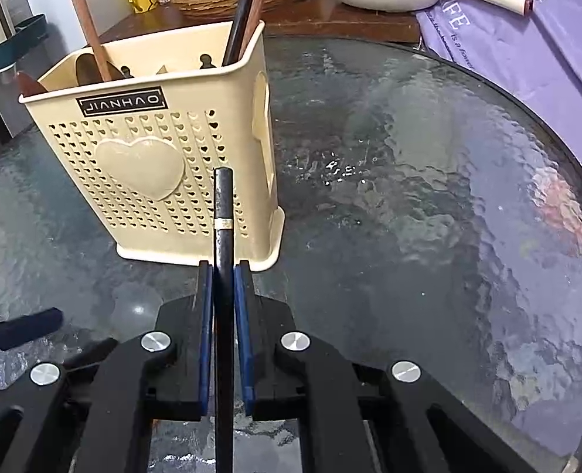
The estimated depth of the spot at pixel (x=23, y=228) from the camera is 12.0 in.
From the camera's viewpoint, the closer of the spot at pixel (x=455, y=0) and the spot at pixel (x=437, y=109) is the spot at pixel (x=437, y=109).
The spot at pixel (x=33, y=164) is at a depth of 15.0 in.
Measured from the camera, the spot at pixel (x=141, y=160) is 7.3 in away.
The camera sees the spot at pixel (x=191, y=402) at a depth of 2.6 in.
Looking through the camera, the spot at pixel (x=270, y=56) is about 20.0 in away.
